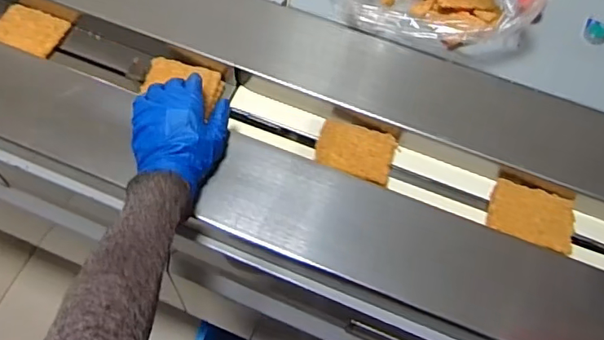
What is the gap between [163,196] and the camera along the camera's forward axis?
0.502 meters

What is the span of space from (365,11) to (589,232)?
403 mm

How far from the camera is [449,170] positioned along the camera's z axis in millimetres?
661

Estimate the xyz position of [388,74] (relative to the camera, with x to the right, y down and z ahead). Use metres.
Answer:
(0.114, -0.126, 0.712)

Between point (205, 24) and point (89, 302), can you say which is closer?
point (89, 302)

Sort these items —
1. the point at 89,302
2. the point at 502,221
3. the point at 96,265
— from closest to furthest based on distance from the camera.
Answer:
the point at 89,302 < the point at 96,265 < the point at 502,221

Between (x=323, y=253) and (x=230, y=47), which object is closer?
(x=323, y=253)

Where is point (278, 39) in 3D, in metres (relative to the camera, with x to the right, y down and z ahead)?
(-0.035, -0.189, 0.774)

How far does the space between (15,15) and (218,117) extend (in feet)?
1.182

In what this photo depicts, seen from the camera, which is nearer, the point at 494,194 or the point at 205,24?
the point at 494,194

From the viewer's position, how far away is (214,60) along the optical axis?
0.690 meters

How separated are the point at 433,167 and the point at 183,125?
1.017 ft

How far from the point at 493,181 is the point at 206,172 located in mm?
340

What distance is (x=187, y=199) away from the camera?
53.7 cm

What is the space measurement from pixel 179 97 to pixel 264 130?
0.144m

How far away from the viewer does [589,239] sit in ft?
2.110

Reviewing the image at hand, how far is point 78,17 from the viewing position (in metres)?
0.732

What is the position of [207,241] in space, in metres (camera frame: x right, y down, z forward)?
(-0.109, 0.082, 0.603)

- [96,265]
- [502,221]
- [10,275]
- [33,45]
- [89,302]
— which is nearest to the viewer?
[89,302]

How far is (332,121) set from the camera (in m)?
0.660

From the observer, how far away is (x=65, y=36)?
720 millimetres

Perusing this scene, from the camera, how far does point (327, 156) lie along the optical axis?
635 millimetres

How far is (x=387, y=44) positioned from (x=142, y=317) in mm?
476
